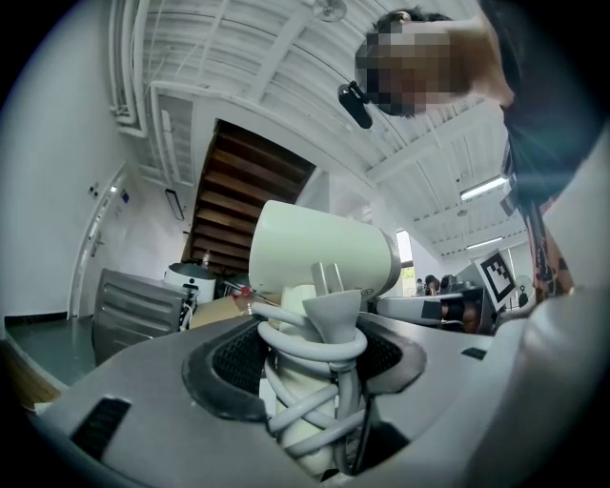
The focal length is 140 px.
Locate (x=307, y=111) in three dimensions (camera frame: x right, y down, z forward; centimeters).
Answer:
(1.4, -136.0, 117.3)

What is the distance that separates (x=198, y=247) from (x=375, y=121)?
2939mm

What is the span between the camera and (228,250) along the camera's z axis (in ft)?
7.331

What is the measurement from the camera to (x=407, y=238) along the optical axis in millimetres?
3895

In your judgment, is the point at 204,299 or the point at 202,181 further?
the point at 202,181

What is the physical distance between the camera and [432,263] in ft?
12.434

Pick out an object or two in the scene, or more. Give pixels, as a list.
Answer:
- hair dryer (324, 253)
- plug (330, 311)

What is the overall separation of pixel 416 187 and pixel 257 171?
2.428 metres

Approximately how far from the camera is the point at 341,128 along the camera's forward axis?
1309mm

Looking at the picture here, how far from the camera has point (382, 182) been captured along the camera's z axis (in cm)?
198.3

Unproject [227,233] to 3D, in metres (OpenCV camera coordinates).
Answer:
(-1.240, -0.156, 2.100)

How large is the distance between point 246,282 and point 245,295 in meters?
0.633

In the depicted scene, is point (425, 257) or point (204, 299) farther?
point (425, 257)

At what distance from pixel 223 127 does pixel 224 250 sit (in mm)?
1774

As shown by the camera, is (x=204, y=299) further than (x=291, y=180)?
No

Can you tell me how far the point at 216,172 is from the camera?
1.524 metres

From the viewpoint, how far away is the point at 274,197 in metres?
1.942

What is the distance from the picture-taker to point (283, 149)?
1.613 metres
